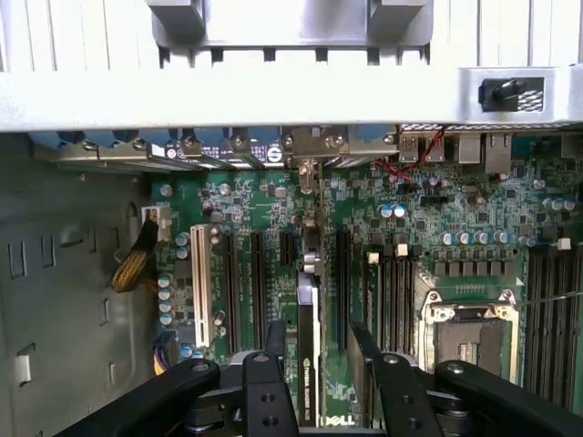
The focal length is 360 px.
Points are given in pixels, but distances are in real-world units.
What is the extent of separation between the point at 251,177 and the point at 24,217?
0.465 feet

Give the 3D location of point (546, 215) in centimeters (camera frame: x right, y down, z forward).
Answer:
(18.8, -0.5, 26.1)

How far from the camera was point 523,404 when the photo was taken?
0.266ft

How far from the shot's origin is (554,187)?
0.260m

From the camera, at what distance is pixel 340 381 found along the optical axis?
10.65 inches

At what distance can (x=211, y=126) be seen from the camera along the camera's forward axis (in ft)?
0.345

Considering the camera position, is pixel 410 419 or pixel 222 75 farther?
pixel 222 75

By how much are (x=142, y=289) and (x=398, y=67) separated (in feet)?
0.714

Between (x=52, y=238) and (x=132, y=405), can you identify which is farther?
(x=52, y=238)

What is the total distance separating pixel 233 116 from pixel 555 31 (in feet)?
0.969

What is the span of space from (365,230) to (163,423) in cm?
20.0

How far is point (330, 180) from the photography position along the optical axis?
25.7 centimetres

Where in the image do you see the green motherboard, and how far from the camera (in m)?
[411, 228], 0.260 m

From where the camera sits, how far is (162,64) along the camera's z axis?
10.40 inches

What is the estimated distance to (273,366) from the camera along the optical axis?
100mm

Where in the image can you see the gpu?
[307, 350]

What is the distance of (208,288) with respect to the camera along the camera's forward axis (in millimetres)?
255

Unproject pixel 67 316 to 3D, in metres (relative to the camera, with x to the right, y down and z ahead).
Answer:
(-0.106, 0.045, 0.169)

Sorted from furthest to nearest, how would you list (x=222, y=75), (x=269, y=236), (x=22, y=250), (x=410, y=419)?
(x=269, y=236)
(x=22, y=250)
(x=222, y=75)
(x=410, y=419)
